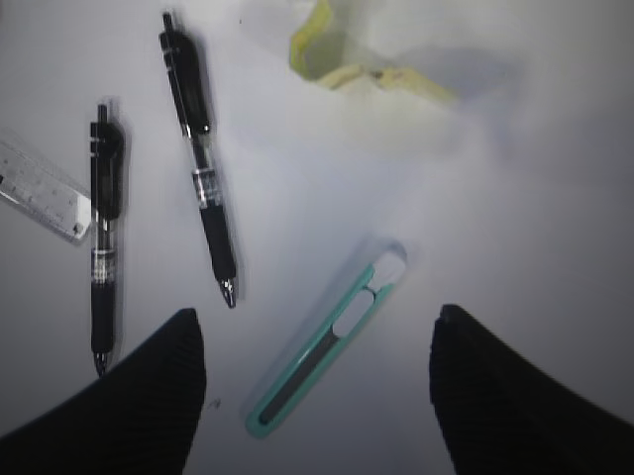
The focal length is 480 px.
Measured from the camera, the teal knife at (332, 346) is 9.8 inches away.
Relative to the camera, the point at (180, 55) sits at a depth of 9.3 inches.
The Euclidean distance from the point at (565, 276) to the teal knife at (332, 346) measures 4.7 inches.
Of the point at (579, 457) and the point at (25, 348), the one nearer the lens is the point at (579, 457).
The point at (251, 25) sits 9.4 inches from the camera.
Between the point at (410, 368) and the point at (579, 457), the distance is 7.8 inches.
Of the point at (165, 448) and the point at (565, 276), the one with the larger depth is the point at (565, 276).
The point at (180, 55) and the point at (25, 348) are 7.8 inches apart.
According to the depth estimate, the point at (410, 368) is 10.0 inches from the camera.
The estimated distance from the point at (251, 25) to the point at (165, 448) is 7.9 inches.
